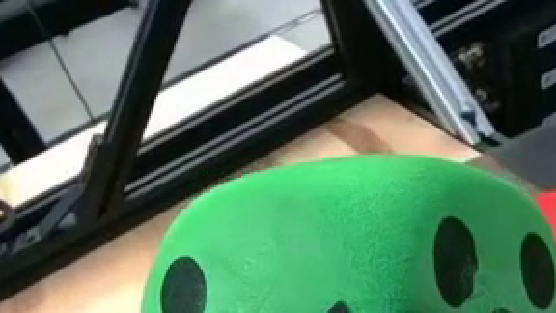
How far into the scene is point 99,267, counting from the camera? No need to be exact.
41 centimetres
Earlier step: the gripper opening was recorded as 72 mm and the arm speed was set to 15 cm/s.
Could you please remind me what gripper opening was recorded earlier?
The gripper opening was recorded as 72 mm.
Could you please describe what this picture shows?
A soft-looking green object with black spots fills the foreground, with a light wood-coloured surface, black frame bars and a silver metal bar behind it.
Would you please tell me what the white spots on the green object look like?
The spots on the green object are actually black, and they look like ovals.
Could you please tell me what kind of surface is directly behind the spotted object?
A light wood-coloured surface
